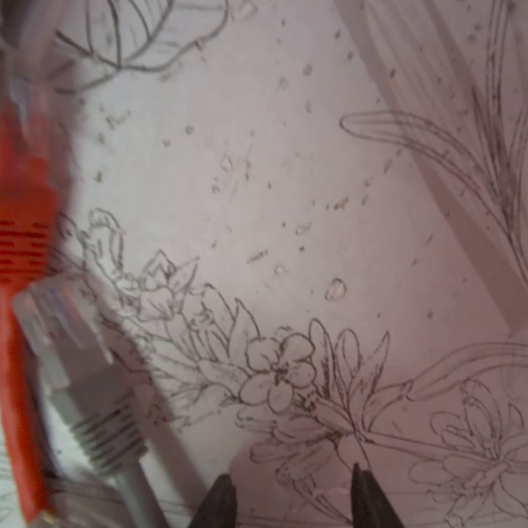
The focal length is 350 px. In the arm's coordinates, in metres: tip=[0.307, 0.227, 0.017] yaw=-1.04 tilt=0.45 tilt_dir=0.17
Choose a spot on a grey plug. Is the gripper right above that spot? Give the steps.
Grey plug: at (64, 327)
Where the gripper would land: (284, 479)
Offset right in the image: about -0.053 m
Offset up in the image: about 0.045 m
Image right, in the arm's axes = (cos(yaw), sin(yaw)) = (cos(-1.04), sin(-1.04)) = (0.506, -0.862)
Image up, in the arm's axes = (-sin(yaw), cos(yaw)) = (0.862, 0.506)
Move = offset right * image right + offset up * image up = -0.053 * (0.506, -0.862) + 0.045 * (0.862, 0.506) = (0.012, 0.068) m
Goal = tip + move = (0.307, 0.227) + (0.012, 0.068) = (0.319, 0.295) m
Length of the move = sqrt(0.012^2 + 0.068^2) = 0.069 m
Lined up (within 0.02 m)? 0.069 >= 0.02, so no
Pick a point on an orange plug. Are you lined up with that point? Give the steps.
Orange plug: at (14, 220)
Where the gripper would land: (284, 479)
Offset right in the image: about -0.060 m
Offset up in the image: about 0.066 m
Image right, in the arm's axes = (cos(yaw), sin(yaw)) = (cos(-1.04), sin(-1.04)) = (0.506, -0.862)
Image up, in the arm's axes = (-sin(yaw), cos(yaw)) = (0.862, 0.506)
Move = offset right * image right + offset up * image up = -0.060 * (0.506, -0.862) + 0.066 * (0.862, 0.506) = (0.027, 0.085) m
Goal = tip + move = (0.307, 0.227) + (0.027, 0.085) = (0.334, 0.312) m
Length of the move = sqrt(0.027^2 + 0.085^2) = 0.089 m
Lined up (within 0.02 m)? 0.089 >= 0.02, so no
